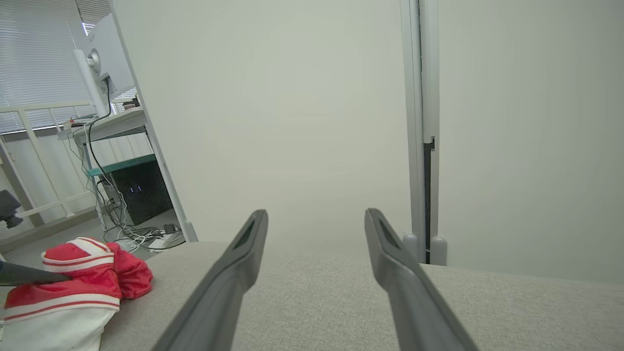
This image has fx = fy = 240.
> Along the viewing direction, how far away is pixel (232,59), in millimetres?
719 mm.
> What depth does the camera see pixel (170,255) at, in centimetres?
53.6 cm.
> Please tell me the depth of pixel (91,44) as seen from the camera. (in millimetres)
1057 mm.
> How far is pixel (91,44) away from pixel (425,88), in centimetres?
142.1 cm.
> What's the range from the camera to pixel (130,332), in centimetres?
30.6 cm.
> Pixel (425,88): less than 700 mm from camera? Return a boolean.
True
